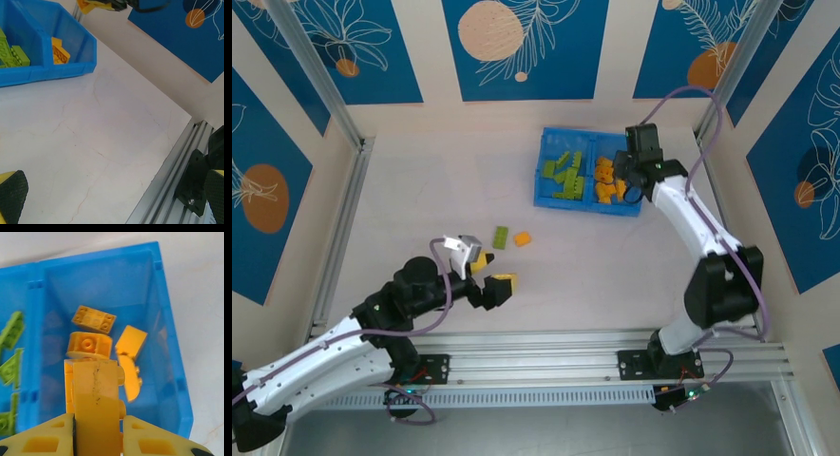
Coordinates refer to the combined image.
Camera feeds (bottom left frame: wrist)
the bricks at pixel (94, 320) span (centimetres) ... 6.4
